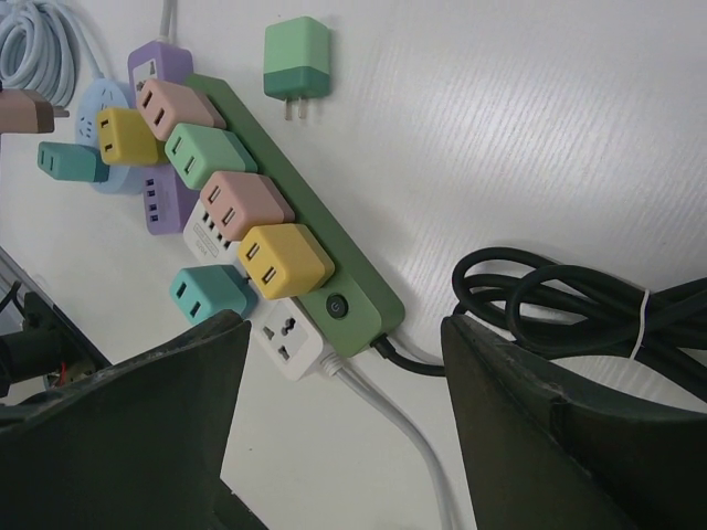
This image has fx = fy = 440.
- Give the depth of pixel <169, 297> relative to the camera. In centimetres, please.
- 42.8 cm
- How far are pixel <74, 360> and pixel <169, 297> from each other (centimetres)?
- 22.9 cm
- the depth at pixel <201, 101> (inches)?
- 12.0 in
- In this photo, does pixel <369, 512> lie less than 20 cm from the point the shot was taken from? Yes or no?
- no
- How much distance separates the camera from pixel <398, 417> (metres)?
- 0.293 m
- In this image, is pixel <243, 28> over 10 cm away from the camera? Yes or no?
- yes
